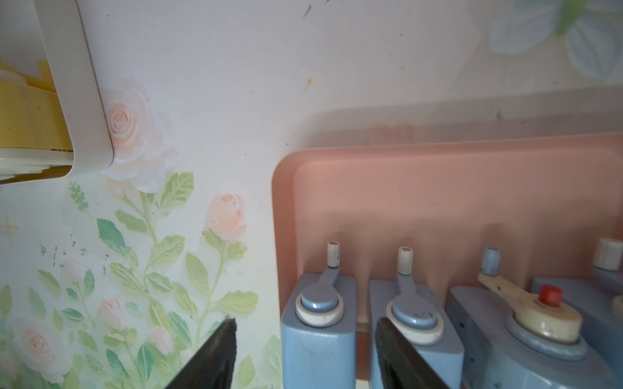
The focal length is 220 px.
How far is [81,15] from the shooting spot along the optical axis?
0.740 ft

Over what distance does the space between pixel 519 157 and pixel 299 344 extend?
21.2 centimetres

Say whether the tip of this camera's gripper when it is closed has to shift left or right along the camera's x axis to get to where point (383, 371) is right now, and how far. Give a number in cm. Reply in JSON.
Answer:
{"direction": "right", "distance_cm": 3.0}

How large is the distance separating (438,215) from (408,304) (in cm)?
8.0

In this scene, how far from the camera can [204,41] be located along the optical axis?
0.21 meters

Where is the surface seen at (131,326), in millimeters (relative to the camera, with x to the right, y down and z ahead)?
(-231, 153, 289)

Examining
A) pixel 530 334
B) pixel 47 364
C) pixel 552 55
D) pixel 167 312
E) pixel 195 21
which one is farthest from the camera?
pixel 47 364

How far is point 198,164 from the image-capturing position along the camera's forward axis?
0.23 m

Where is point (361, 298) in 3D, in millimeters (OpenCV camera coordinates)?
(55, 88, 214)

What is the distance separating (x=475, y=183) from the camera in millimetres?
179

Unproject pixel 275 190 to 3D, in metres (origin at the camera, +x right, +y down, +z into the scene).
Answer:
(-0.025, -0.010, 0.180)

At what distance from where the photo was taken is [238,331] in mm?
256

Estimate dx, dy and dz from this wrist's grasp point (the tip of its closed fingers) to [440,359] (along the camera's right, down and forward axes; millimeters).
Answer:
(80, 37, 36)

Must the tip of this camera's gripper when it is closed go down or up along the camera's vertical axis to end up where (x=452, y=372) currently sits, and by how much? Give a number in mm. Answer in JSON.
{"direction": "down", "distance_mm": 44}

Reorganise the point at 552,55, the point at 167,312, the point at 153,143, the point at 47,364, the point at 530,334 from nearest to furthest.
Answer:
the point at 530,334, the point at 552,55, the point at 153,143, the point at 167,312, the point at 47,364

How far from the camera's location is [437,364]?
0.431 feet

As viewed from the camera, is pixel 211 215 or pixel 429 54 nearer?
pixel 429 54

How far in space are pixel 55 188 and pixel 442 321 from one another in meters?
0.43

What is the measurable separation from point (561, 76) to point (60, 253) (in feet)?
1.81

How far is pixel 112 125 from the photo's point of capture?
0.790ft

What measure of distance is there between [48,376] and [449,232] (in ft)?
1.99

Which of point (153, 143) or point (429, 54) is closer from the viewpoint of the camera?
point (429, 54)

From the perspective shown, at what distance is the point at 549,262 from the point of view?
17.7 centimetres

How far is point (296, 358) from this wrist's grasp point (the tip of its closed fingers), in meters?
0.08

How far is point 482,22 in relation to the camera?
0.16 meters

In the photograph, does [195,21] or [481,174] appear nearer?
[481,174]

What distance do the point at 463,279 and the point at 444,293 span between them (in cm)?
2.0
